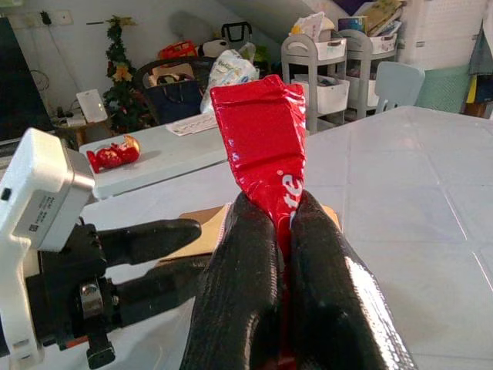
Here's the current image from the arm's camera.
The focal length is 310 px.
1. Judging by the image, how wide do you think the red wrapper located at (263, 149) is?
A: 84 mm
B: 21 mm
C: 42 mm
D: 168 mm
B: 21 mm
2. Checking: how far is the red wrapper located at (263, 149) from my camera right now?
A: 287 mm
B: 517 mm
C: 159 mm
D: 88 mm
D: 88 mm
